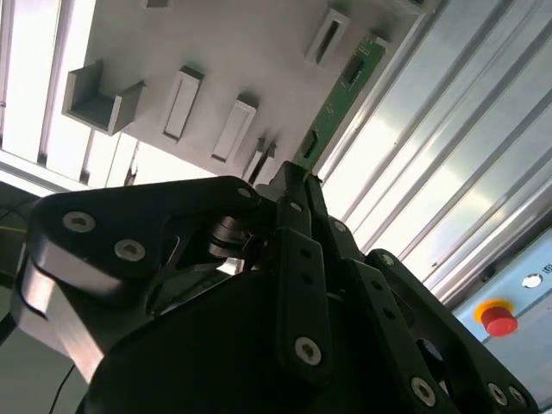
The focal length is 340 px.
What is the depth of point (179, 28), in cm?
24.5
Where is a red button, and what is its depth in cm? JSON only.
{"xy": [498, 323], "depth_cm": 32.6}
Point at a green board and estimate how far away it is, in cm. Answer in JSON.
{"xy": [363, 62], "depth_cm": 15.6}
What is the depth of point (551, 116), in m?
0.273
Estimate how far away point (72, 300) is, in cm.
6.9
